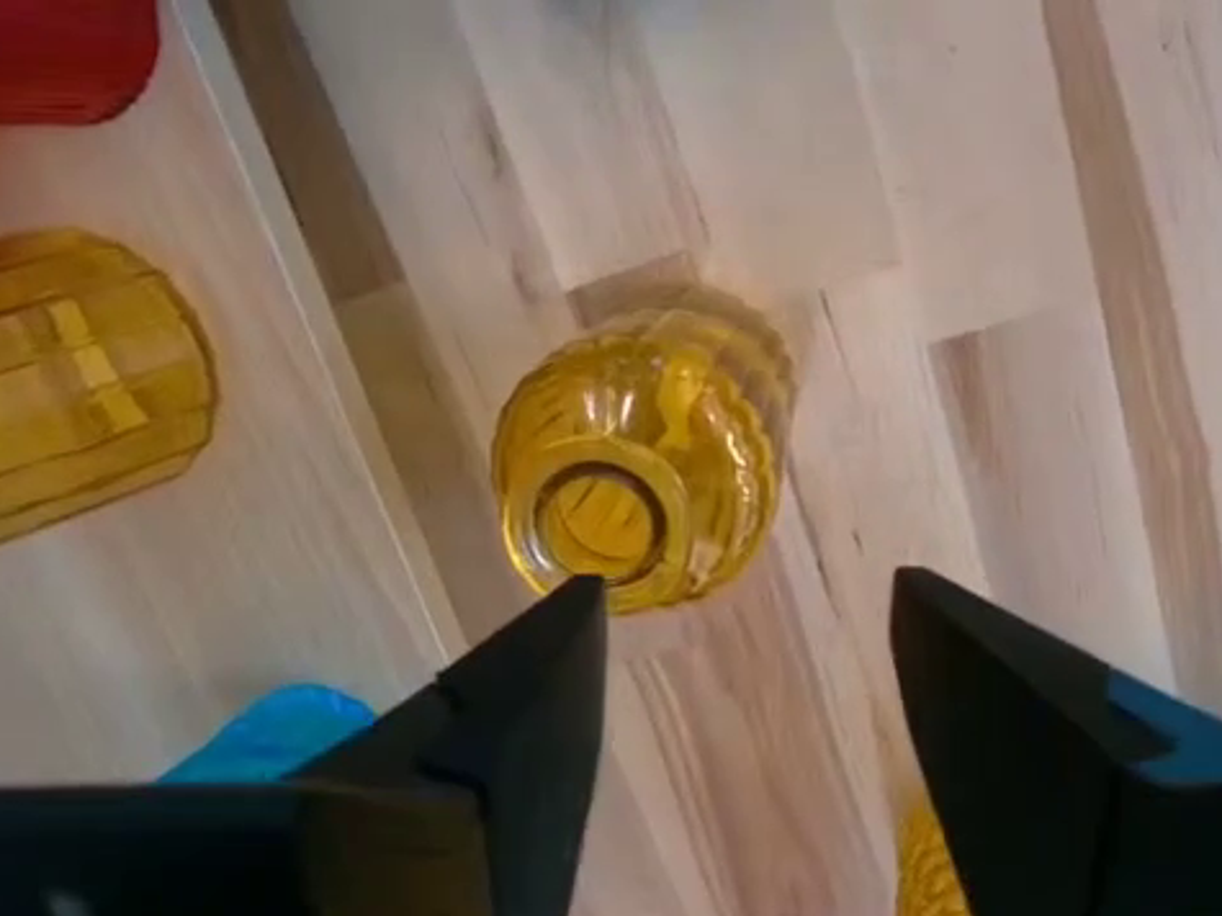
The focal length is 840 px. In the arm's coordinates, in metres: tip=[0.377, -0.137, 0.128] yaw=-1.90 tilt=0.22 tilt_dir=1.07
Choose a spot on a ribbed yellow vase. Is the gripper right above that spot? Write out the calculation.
Ribbed yellow vase: at (623, 490)
Spot straight below the gripper: (813, 382)
Offset right in the image ≈ -0.028 m
Offset up in the image ≈ 0.000 m
Image right, in the arm's axes = (cos(yaw), sin(yaw)) = (cos(-1.90), sin(-1.90)) = (-0.323, -0.946)
Image up, in the arm's axes = (-sin(yaw), cos(yaw)) = (0.946, -0.323)
Move = offset right × image right + offset up × image up = -0.028 × (-0.323, -0.946) + 0.000 × (0.946, -0.323) = (0.009, 0.026) m
Target = tip + move = (0.377, -0.137) + (0.009, 0.026) = (0.386, -0.111) m
Length of the move = √(0.009² + 0.026²) = 0.028 m
Lined up (within 0.02 m)? 0.028 ≥ 0.02, so no
